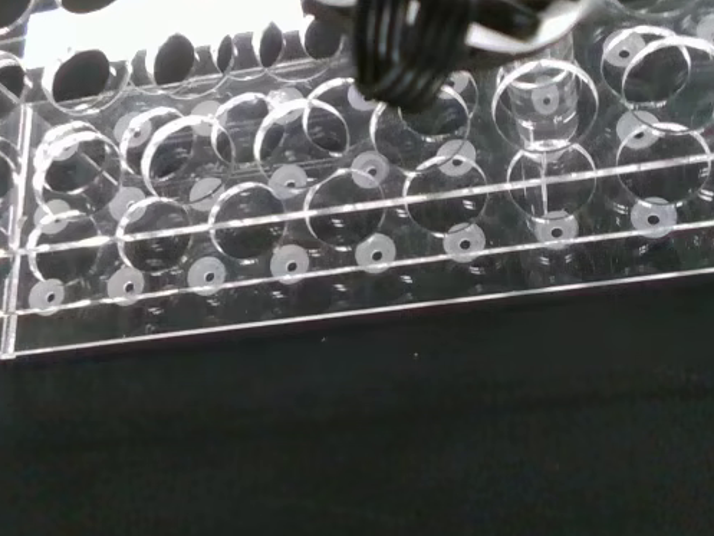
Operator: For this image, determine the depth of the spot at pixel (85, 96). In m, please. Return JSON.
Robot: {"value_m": 0.274}
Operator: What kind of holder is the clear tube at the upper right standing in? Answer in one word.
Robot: Rack
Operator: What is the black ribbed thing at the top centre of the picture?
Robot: It looks like a finger of the robot's gripper.
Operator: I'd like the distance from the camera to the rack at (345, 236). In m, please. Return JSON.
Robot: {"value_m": 0.240}
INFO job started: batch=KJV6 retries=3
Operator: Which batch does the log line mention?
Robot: Batch KJV6
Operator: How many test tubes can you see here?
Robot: There is one test tube.
